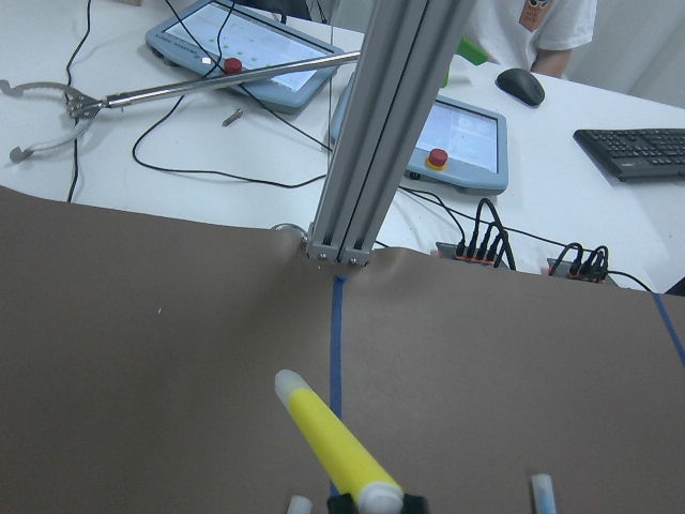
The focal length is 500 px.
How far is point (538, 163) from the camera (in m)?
0.915
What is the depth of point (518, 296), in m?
0.554
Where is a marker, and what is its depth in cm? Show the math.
Location: (350, 466)
Edge pixels: (318, 460), (350, 432)
Size in pixels = √((350 - 318)² + (460 - 432)²) = 43 px
Real size ≈ 1.4 cm
Distance = focal length × real size / size in pixels = 500 × 1.4 / 43 = 16.3 cm
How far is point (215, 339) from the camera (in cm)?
43.7
